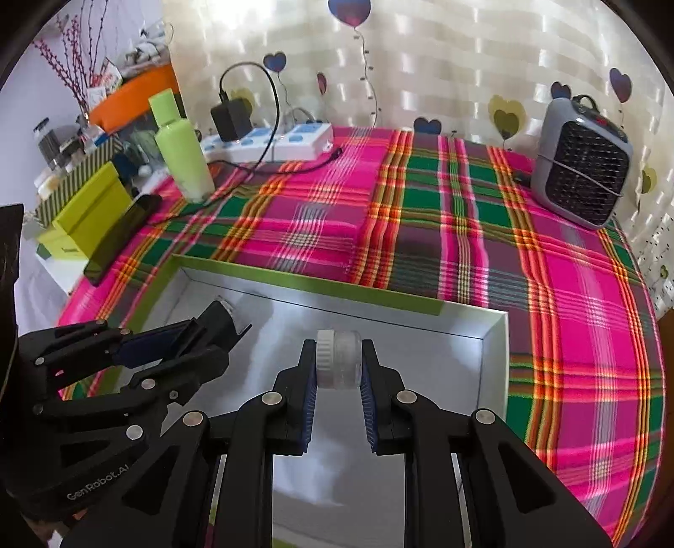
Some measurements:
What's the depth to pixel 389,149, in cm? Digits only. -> 30.5
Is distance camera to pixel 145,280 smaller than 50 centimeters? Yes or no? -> Yes.
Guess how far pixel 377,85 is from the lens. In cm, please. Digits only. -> 31.5
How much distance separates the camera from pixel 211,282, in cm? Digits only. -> 19.6
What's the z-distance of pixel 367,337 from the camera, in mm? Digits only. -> 159
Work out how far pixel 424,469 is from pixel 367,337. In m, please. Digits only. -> 0.112
